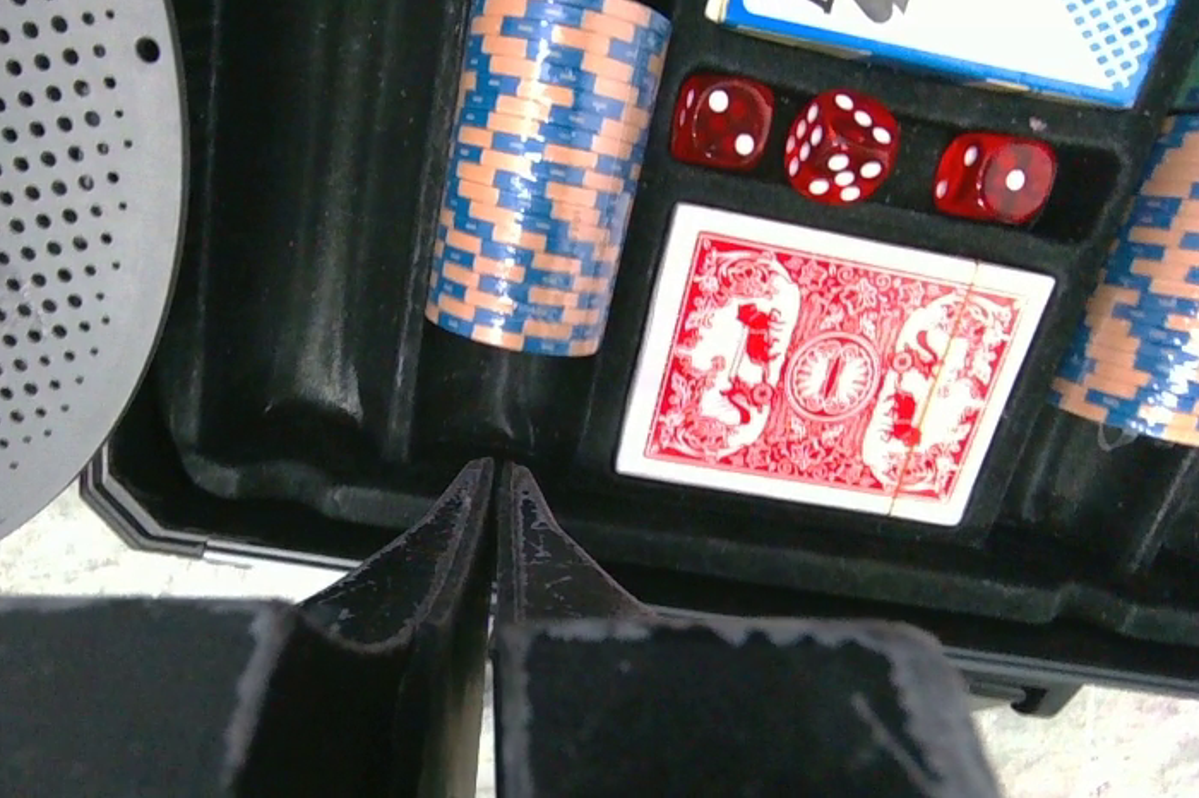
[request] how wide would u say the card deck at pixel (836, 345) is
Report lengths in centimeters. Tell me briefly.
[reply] 6.4 cm or so.
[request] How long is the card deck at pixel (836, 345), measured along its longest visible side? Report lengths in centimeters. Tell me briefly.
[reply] Maybe 9.0 cm.
